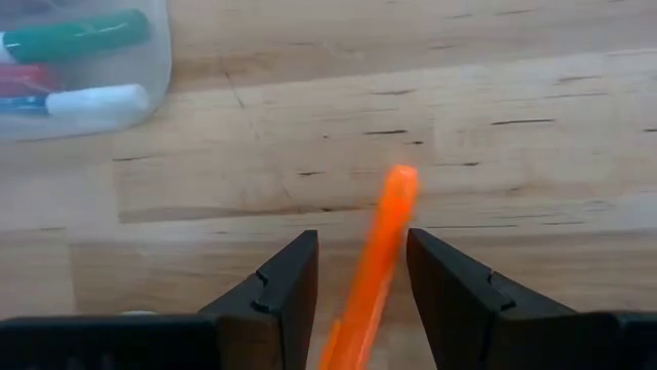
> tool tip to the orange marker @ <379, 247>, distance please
0.007 metres in a straight line.
